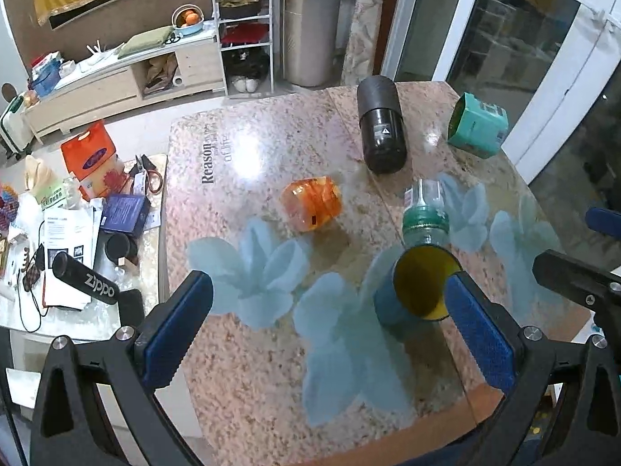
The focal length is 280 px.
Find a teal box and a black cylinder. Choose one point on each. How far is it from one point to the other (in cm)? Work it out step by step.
Teal box: pixel (478, 125), depth ≈ 43.8 cm
Black cylinder: pixel (377, 98), depth ≈ 44.9 cm
Difference in the image plane ≈ 18.8 cm
Depth difference = 44.9 - 43.8 = 1.1 cm
Straight-line distance = √(difference in the image plane² + depth difference²) = √(18.8² + 1.1²) = 18.8 cm
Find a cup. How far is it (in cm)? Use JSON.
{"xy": [428, 262], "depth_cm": 26.8}
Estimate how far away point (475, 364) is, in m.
0.292
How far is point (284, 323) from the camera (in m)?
0.311
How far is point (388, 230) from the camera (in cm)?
39.8
